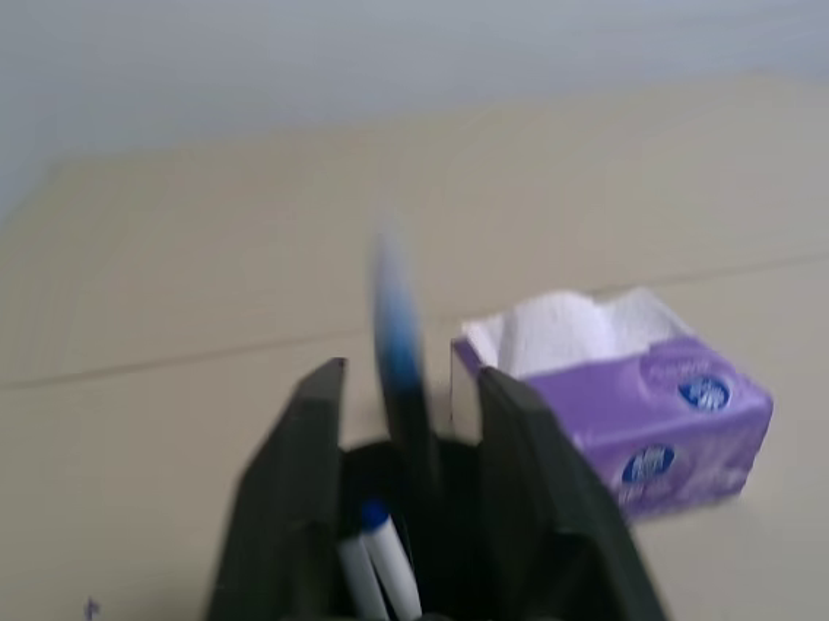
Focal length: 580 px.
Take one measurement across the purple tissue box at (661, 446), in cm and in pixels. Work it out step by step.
Real size: about 7.6 cm
Edge pixels: (637, 354), (678, 509)
Size in pixels = sqrt((678 - 637)^2 + (509 - 354)^2) = 160 px
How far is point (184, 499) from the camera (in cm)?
31.6
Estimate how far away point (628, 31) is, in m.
0.945
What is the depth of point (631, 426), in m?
0.239
